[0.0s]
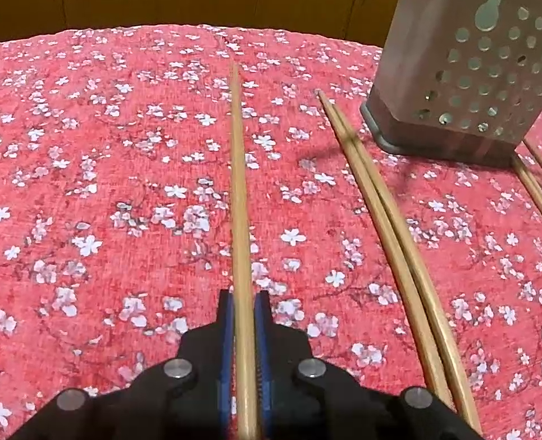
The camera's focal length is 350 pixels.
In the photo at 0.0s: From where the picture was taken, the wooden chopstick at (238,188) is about six inches away.
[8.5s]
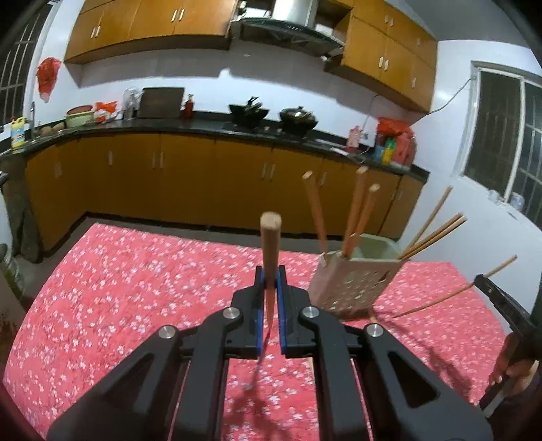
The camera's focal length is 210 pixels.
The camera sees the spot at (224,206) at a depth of fifty-eight inches.
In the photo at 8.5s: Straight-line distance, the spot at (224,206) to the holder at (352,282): fifty-one inches.
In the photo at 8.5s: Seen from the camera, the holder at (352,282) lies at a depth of eleven inches.
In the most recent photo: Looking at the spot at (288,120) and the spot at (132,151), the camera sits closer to the spot at (132,151).
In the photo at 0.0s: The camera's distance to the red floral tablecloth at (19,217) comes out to five inches.
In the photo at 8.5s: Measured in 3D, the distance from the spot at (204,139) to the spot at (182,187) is fifteen inches.
